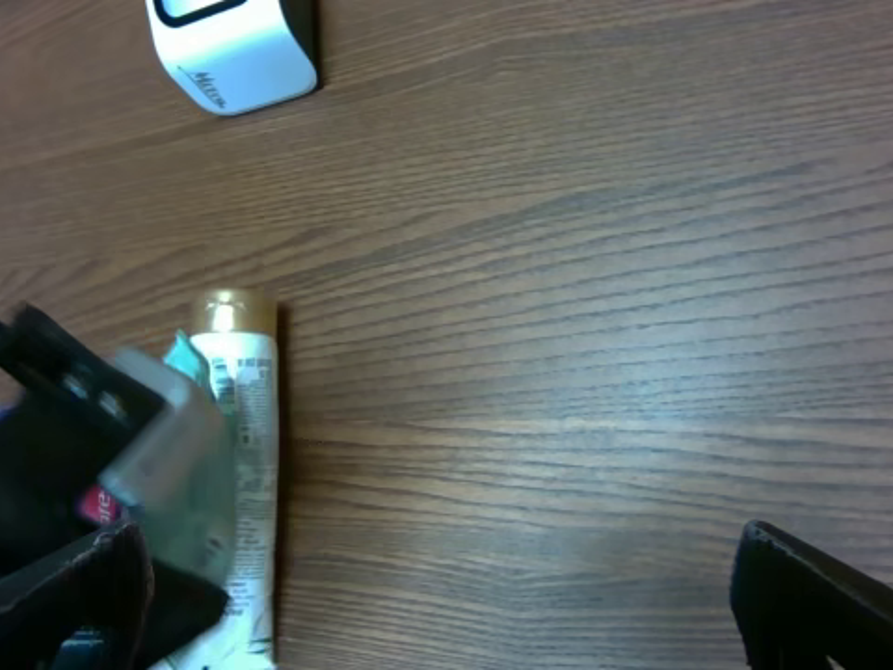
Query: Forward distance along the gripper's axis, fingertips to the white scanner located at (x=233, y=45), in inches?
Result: 12.6
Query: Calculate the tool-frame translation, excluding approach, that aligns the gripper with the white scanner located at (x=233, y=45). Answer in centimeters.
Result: 12.2 to the left, then 7.8 up
